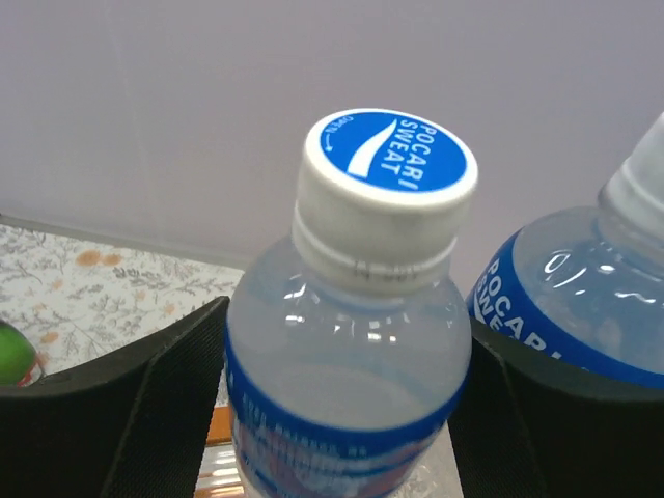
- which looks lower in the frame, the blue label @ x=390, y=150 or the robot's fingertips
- The robot's fingertips.
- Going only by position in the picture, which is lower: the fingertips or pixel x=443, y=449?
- Pixel x=443, y=449.
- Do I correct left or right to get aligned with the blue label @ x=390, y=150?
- Right.
